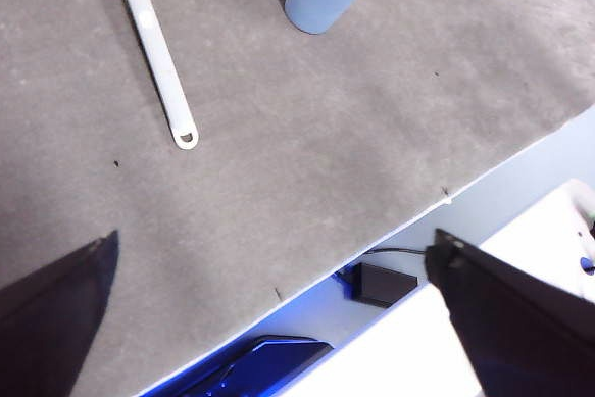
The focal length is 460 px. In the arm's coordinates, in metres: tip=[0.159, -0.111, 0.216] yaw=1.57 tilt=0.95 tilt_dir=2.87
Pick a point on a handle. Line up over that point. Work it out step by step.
Handle: at (179, 113)
Going straight down, the gripper lands at: (160, 353)
Offset right in the image ≈ -0.010 m, after correcting for the viewing angle (in raw pixels, the point is right of the landing spot)
Offset up in the image ≈ 0.180 m
Image right, in the arm's axes = (cos(yaw), sin(yaw)) = (cos(1.57), sin(1.57)) = (0.001, 1.000)
Image up, in the arm's axes = (-sin(yaw), cos(yaw)) = (-1.000, 0.001)
Move = offset right × image right + offset up × image up = -0.010 × (0.001, 1.000) + 0.180 × (-1.000, 0.001) = (-0.180, -0.010) m
Target = tip + move = (0.159, -0.111) + (-0.180, -0.010) = (-0.021, -0.121) m
Distance to move = √((-0.180)² + (-0.010)²) = 0.180 m
Lined up to begin with (within 0.02 m)? 0.180 ≥ 0.02, so no
